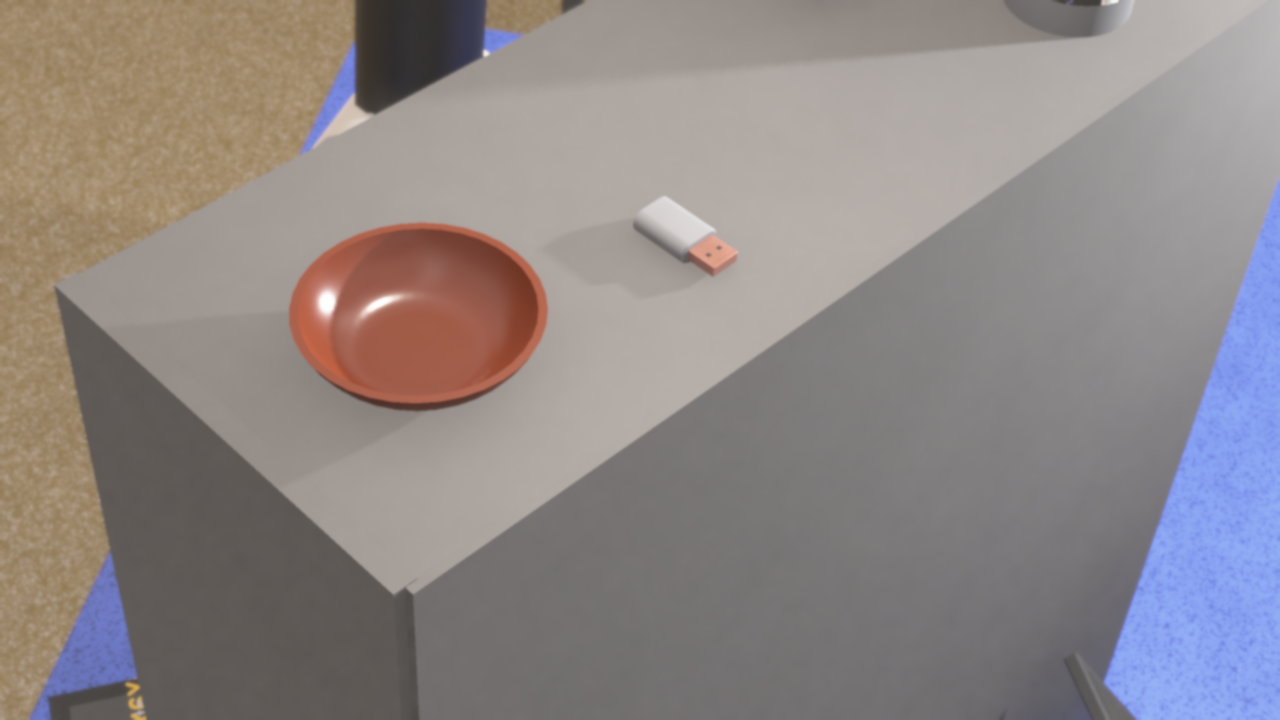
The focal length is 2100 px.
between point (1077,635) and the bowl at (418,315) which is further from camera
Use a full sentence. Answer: Between the bowl at (418,315) and point (1077,635), the one that lies farther from the camera is point (1077,635).
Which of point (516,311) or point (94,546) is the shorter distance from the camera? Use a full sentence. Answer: Out of point (516,311) and point (94,546), closest to the camera is point (516,311).
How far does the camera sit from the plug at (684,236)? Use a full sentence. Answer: The plug at (684,236) sits 716 mm from the camera.
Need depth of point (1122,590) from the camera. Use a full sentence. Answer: The range from the camera to point (1122,590) is 1176 mm.
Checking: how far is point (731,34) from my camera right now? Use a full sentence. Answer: The image puts point (731,34) at a depth of 812 mm.
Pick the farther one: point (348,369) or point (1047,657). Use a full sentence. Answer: Measured from the camera, the farther of point (348,369) and point (1047,657) is point (1047,657).
